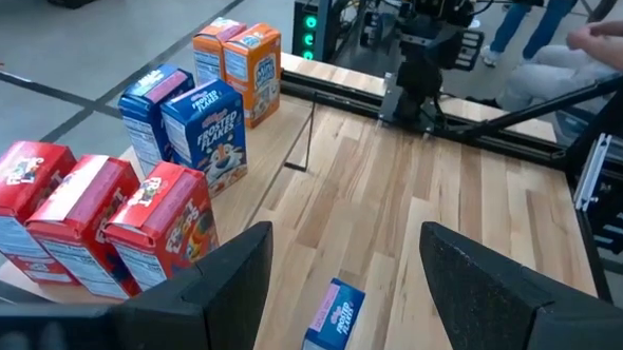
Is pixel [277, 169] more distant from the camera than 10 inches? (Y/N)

Y

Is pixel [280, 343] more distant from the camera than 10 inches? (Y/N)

Y

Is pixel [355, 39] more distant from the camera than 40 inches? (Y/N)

Y

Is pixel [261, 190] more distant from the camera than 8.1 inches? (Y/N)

Y

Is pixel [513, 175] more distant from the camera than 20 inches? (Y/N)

Y

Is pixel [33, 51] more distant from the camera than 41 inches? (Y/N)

Y

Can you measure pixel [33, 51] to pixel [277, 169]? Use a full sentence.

In the real scene, pixel [33, 51] and pixel [277, 169] are separated by 113.2 inches, point to point.

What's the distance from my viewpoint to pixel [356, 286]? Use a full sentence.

The camera's distance to pixel [356, 286] comes out to 20.1 inches.

